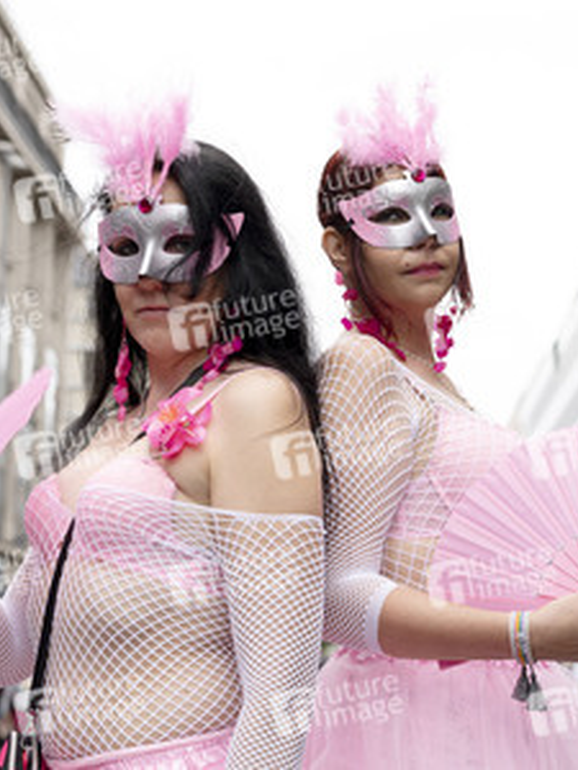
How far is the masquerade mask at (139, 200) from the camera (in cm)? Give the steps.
Opposite edges: (131, 107), (181, 283)
True span ≈ 18.9 cm
Span in pixels = sqrt((181 - 131)^2 + (283 - 107)^2) = 183 px
Focal length ≈ 1550 px
Distance from the camera = focal length * true span / span in pixels = 1550 * 18.9 / 183 = 160.1 cm
